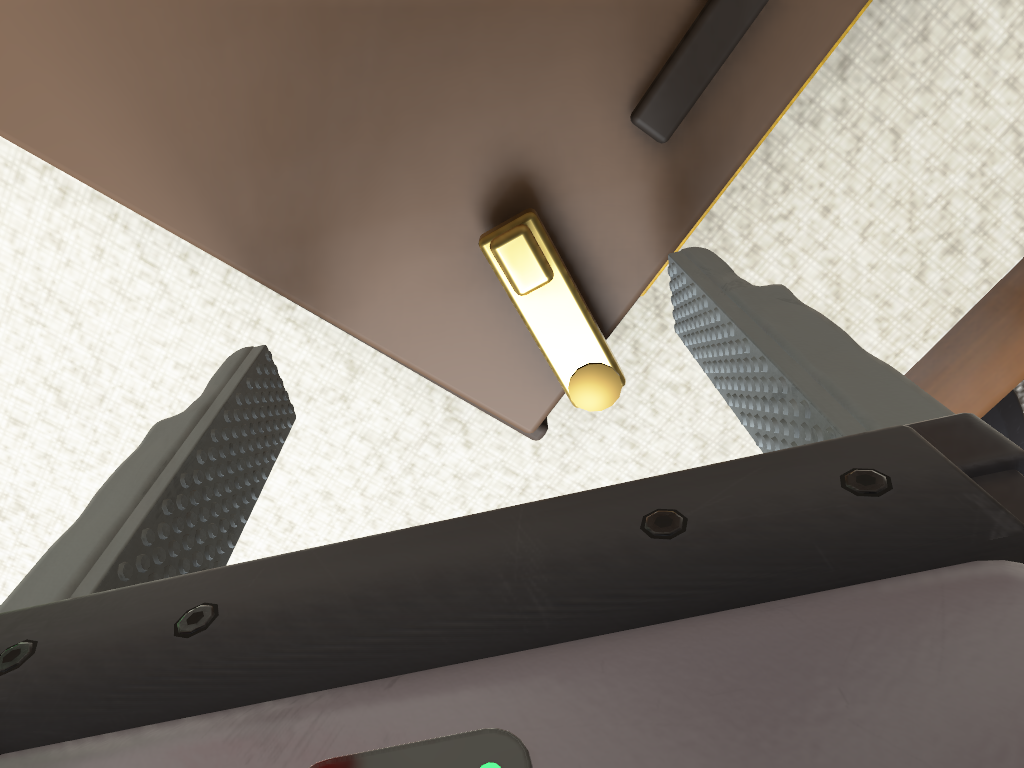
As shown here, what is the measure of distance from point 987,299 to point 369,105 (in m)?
0.238

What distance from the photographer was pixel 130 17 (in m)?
0.167

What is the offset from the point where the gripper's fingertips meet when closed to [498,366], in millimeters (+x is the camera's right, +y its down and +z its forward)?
(6, 7, 26)

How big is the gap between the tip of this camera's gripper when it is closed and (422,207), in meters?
0.040

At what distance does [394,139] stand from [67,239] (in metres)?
0.147

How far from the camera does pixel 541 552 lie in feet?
0.225

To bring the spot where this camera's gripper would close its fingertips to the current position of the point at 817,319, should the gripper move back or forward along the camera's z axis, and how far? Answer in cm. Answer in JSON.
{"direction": "back", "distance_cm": 6.1}

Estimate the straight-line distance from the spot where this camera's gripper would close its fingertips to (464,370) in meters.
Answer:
0.028

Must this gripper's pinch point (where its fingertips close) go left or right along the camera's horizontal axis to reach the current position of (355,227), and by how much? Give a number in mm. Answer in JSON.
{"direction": "left", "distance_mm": 34}

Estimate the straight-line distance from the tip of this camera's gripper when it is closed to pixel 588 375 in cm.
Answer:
3.6

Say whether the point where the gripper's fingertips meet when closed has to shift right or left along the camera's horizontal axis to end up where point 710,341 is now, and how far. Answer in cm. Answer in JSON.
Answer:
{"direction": "right", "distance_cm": 5.6}

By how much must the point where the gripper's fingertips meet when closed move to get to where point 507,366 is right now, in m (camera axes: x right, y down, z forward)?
(0.009, 0.007, 0.026)

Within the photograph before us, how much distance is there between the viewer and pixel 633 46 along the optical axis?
0.171 m

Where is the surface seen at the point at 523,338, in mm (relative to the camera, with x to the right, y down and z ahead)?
(4, -14, 207)

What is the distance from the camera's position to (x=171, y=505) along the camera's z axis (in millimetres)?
122

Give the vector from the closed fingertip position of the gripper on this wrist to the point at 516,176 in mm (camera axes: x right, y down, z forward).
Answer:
(12, -45, 0)

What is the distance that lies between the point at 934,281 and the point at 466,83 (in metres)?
0.190

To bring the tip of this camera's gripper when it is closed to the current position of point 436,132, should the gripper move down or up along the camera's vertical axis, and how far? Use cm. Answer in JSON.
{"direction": "up", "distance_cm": 5.5}

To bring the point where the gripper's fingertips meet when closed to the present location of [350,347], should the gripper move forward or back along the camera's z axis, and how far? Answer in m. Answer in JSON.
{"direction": "forward", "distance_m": 0.078}

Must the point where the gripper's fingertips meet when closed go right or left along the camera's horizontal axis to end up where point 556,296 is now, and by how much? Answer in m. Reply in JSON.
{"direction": "right", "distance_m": 0.023}
